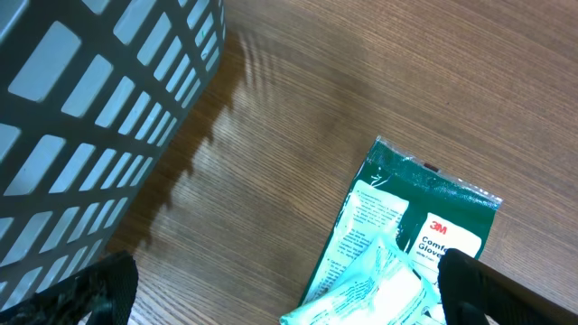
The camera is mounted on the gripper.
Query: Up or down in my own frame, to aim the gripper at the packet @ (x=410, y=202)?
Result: You'd move down.
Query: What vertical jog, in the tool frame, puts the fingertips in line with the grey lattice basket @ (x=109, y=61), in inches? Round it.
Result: Move the gripper 2 inches up.
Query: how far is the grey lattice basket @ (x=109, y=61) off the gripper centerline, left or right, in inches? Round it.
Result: 3 inches left, roughly.
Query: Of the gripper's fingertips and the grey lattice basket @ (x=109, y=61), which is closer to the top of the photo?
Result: The grey lattice basket @ (x=109, y=61) is nearer the top of the photo than the gripper's fingertips.
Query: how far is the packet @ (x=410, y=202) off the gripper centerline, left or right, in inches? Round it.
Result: 4 inches right, roughly.
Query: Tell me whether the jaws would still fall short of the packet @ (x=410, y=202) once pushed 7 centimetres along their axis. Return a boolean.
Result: True
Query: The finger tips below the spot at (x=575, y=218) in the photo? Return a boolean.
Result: True.
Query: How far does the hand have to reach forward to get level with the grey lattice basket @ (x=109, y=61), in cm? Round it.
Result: 6 centimetres along the approach axis.
